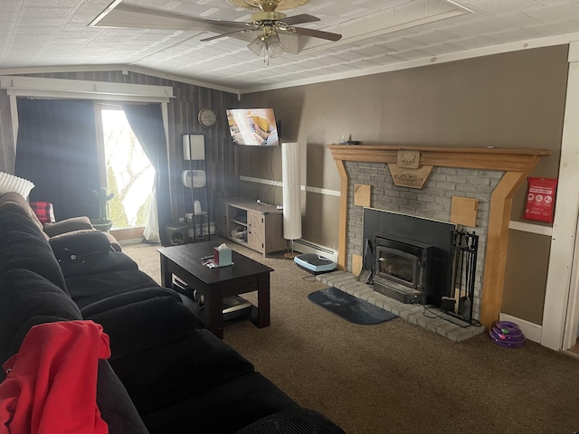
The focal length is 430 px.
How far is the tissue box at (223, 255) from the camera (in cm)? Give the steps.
Endpoints: (222, 243), (222, 267)
True span ≈ 19.7 cm
Span in pixels = 267 − 243 = 24 px
Distance from the camera = focal length × true span / span in pixels = 430 × 19.7 / 24 = 353.0 cm
